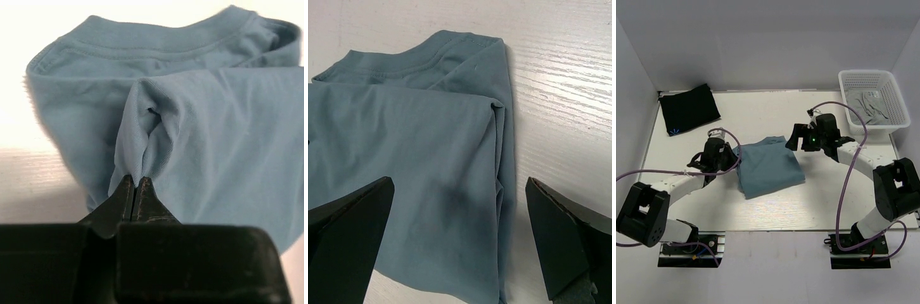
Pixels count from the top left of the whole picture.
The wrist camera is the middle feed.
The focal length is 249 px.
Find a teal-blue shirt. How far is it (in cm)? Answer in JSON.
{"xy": [406, 152], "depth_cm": 23.1}
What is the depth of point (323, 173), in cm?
28.2
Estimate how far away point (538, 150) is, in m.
0.211
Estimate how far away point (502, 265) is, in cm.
22.4
